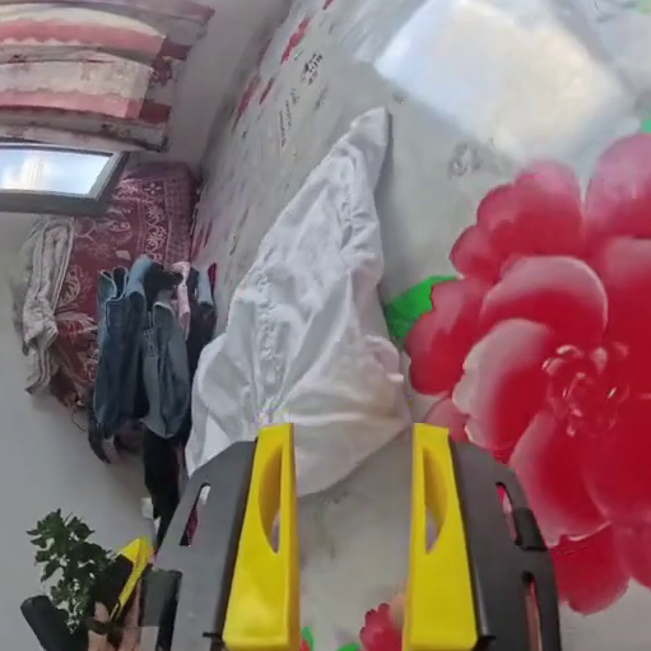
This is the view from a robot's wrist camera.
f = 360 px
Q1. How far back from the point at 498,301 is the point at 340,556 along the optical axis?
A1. 0.071 metres

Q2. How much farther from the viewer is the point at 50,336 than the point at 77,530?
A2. 0.359 metres

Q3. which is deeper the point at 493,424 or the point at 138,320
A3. The point at 138,320

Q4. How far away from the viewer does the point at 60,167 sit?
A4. 1.922 metres

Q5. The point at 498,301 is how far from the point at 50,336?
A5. 1.735 metres

